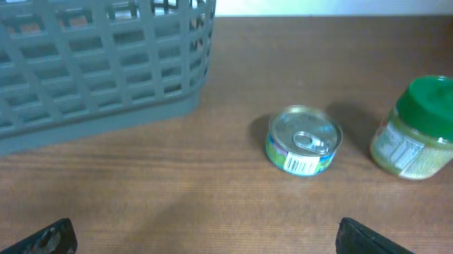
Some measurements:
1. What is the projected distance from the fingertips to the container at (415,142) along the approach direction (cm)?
13.9 cm
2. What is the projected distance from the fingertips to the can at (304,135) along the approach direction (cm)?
17.2 cm
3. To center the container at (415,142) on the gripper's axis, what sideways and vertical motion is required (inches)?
7.5 in to the right, then 1.1 in down
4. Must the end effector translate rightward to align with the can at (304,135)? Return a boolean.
True
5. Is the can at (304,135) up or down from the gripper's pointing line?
Down
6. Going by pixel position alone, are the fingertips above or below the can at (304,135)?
Below
